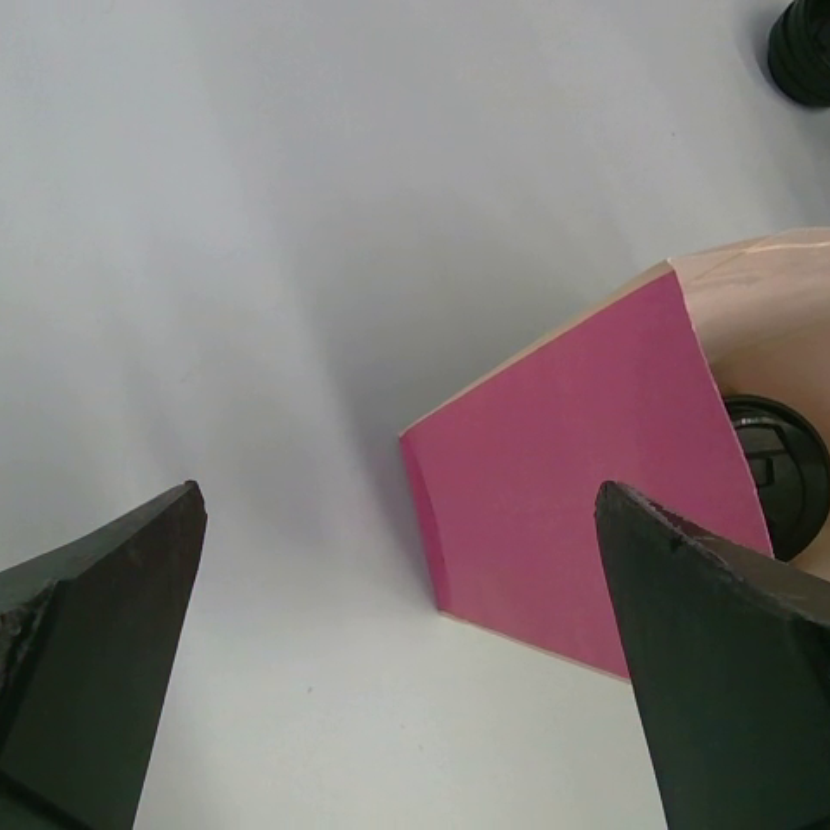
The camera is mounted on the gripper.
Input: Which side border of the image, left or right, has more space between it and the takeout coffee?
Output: left
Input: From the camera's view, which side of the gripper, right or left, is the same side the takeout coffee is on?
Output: right
